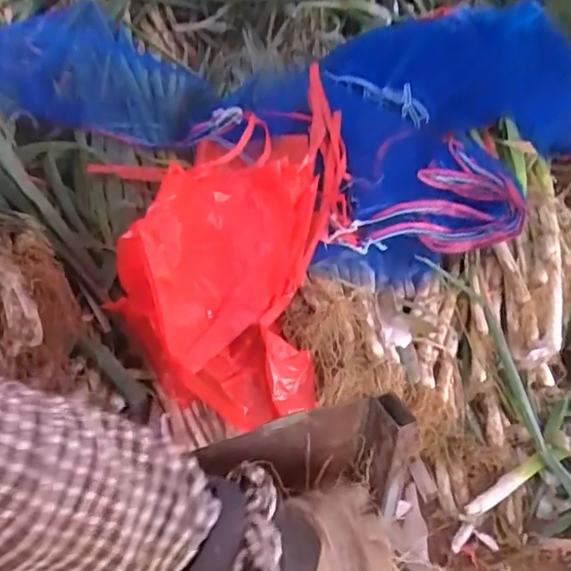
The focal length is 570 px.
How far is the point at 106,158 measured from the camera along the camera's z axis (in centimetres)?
89.1

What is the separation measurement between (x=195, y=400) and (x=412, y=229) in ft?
1.426

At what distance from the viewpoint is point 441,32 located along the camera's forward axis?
1.125 meters

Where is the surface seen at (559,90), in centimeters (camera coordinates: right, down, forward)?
(50.2, -35.8, 104.1)

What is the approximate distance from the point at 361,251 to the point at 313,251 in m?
0.089

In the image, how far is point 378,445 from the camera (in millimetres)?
478

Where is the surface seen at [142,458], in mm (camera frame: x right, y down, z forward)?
(-73, 88, 289)

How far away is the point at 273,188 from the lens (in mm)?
895

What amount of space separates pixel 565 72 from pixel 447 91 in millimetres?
206

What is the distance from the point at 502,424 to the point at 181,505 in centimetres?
72.2

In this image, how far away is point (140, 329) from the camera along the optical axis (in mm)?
793

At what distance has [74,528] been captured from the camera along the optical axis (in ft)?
0.841

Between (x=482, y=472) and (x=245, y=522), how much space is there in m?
0.616

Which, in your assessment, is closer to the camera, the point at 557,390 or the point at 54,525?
the point at 54,525

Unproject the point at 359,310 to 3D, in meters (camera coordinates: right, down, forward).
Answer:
(0.108, 0.036, 0.835)

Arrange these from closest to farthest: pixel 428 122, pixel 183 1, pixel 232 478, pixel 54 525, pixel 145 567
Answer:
pixel 54 525 → pixel 145 567 → pixel 232 478 → pixel 428 122 → pixel 183 1

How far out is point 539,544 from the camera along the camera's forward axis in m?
0.768

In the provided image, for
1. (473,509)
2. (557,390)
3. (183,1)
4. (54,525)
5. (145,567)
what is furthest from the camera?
(183,1)

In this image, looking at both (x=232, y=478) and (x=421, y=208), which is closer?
(x=232, y=478)

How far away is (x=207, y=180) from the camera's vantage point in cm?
91.2

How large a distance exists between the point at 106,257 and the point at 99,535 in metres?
0.624

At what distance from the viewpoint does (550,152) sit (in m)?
1.097

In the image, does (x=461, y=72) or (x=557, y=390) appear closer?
(x=557, y=390)
